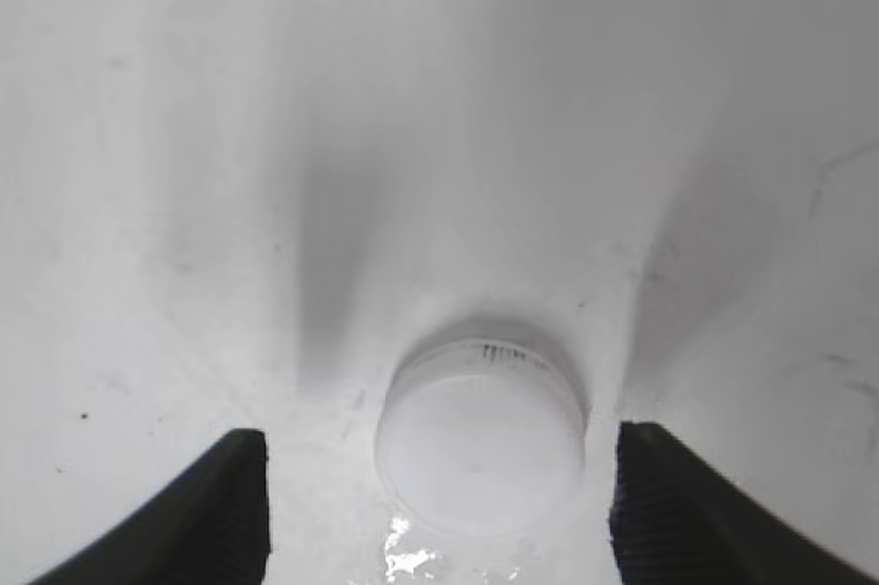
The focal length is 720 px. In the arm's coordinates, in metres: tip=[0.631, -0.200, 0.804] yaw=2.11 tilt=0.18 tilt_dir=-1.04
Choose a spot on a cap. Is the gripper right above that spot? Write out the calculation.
Cap: pixel (479, 435)
Spot straight below the gripper: (452, 443)
Error right in the image ≈ 0.005 m
Error up in the image ≈ 0.002 m
Image right, in the arm's axes = (cos(yaw), sin(yaw)) = (cos(2.11), sin(2.11)) = (-0.513, 0.858)
Image up, in the arm's axes = (-sin(yaw), cos(yaw)) = (-0.858, -0.513)
Move = error right × image right + error up × image up = 0.005 × (-0.513, 0.858) + 0.002 × (-0.858, -0.513) = (-0.004, 0.003) m
Target = tip + move = (0.631, -0.200) + (-0.004, 0.003) = (0.627, -0.197) m
Distance to move = √((-0.004)² + 0.003²) = 0.005 m
Lined up (within 0.02 m)? 0.005 < 0.02, so yes
